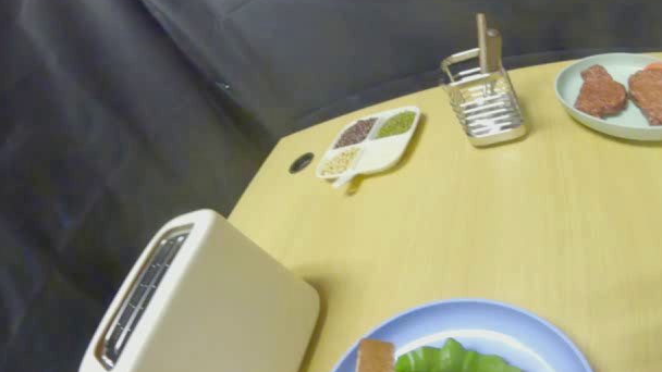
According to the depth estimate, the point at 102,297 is 61.6 centimetres from the camera.
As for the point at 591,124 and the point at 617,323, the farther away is the point at 591,124.
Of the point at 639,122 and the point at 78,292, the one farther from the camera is the point at 78,292.
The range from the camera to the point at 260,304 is 28.6 centimetres.
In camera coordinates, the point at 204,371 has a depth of 22.5 centimetres.
